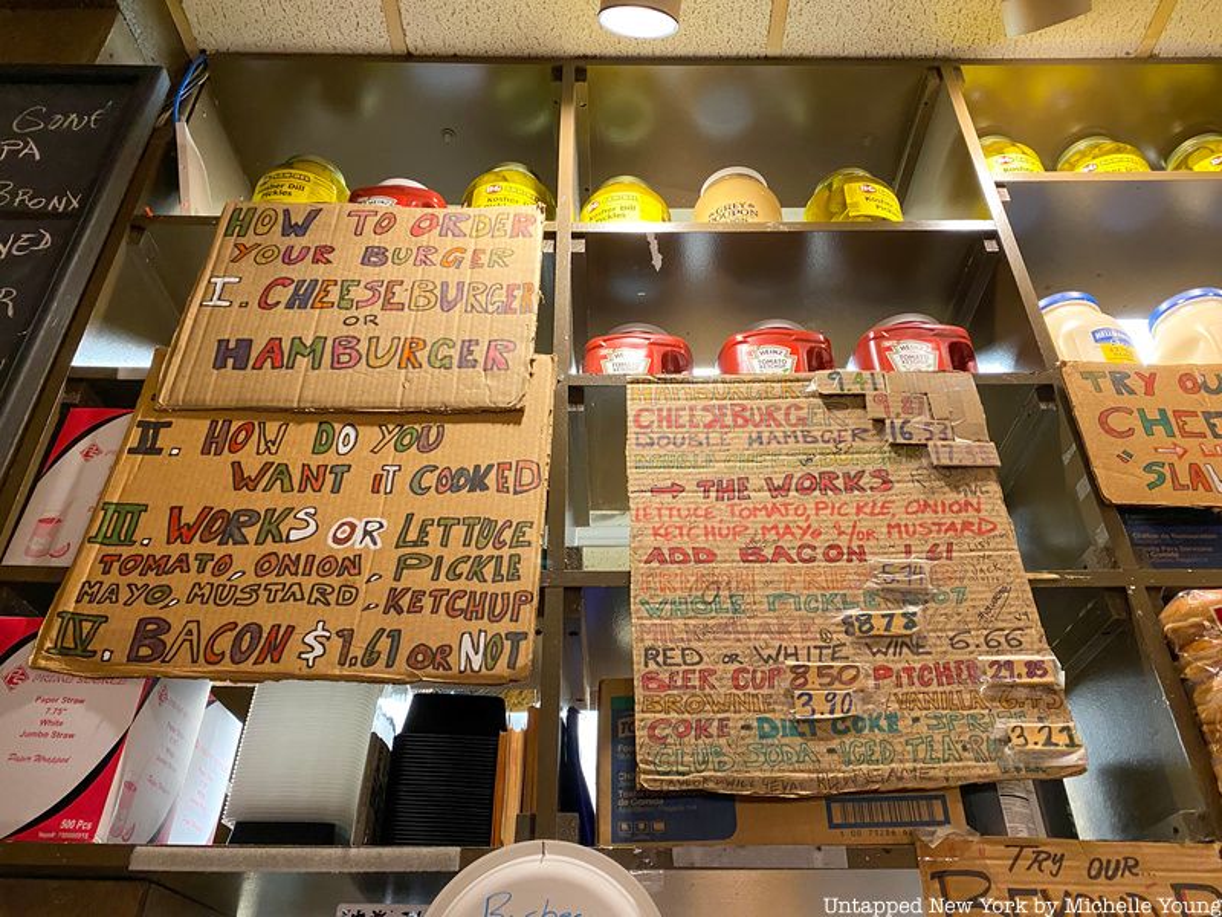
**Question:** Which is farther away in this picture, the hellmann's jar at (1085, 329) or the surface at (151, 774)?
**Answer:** the hellmann's jar at (1085, 329)

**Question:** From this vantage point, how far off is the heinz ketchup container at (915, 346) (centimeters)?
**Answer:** 199.2 centimeters

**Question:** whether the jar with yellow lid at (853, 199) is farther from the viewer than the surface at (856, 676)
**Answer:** yes

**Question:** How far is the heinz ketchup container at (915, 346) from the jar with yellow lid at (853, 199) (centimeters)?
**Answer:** 31.5 centimeters

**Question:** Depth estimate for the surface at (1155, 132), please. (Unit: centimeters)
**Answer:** 246.2 centimeters

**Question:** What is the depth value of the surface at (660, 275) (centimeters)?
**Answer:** 219.2 centimeters

